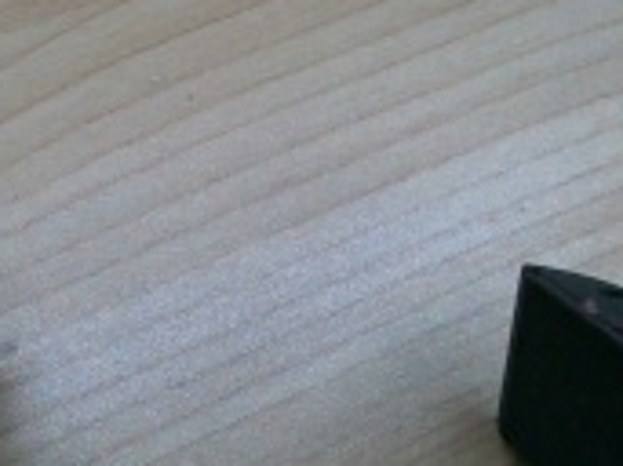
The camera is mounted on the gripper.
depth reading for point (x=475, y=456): 11.5 cm
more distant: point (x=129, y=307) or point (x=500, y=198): point (x=500, y=198)
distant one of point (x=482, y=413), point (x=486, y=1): point (x=486, y=1)
